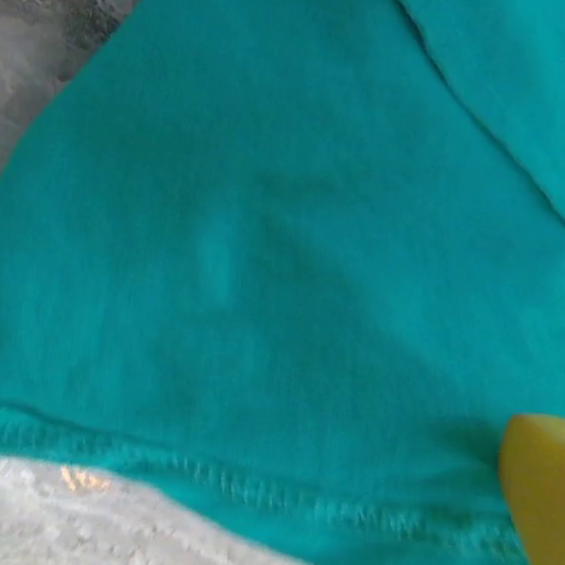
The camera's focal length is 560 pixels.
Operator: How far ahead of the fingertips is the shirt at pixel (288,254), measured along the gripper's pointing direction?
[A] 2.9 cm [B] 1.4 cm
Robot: [A] 2.9 cm
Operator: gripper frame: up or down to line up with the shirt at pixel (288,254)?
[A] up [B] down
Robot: [A] up
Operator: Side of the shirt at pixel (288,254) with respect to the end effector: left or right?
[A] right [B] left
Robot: [A] right
